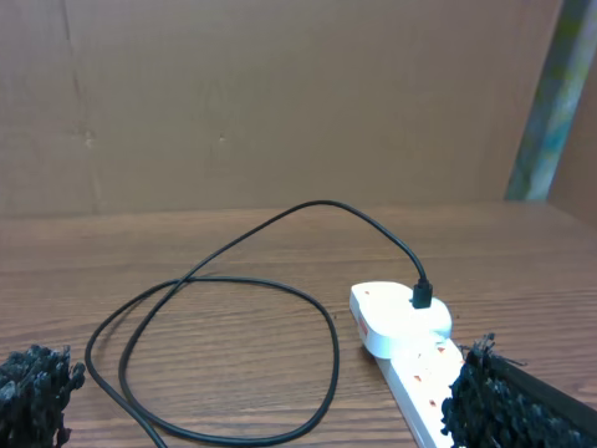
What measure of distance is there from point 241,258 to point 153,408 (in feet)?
0.754

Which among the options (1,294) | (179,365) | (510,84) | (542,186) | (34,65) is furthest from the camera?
(542,186)

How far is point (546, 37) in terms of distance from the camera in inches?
23.93

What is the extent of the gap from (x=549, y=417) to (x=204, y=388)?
0.289m

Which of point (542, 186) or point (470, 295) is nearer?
point (470, 295)

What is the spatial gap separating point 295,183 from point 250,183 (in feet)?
0.230

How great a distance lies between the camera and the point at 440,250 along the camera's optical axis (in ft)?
1.775

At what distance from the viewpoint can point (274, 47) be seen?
54.8 cm

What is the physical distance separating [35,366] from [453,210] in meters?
0.655

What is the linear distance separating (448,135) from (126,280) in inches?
20.24

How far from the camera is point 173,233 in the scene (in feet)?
1.810

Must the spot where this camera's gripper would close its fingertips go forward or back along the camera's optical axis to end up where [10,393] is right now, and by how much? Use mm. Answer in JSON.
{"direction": "back", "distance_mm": 26}

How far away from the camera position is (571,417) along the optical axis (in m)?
0.067

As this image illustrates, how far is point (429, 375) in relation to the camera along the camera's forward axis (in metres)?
0.306

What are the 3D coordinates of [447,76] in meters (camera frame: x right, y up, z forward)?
(0.216, 0.216, 0.606)

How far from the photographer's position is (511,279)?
0.486 m

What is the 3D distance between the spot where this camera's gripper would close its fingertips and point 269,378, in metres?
0.253

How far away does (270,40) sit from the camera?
54.3 cm

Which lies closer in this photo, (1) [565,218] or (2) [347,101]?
(2) [347,101]

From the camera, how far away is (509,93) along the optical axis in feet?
2.081

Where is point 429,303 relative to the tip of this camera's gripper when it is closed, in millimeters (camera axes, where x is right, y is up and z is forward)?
(111, -28, 233)

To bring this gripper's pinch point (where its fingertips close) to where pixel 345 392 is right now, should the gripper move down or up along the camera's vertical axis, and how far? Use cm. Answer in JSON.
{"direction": "down", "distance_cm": 9.8}

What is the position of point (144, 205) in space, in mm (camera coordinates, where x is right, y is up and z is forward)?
(-238, 28, 607)

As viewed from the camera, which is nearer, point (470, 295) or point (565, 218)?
point (470, 295)

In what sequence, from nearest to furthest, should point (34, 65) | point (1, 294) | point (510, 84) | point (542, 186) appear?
point (1, 294) < point (34, 65) < point (510, 84) < point (542, 186)

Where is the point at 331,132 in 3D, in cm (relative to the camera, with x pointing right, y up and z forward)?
(4.8, 13.7, 61.2)

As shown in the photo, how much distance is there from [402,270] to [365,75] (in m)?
0.286
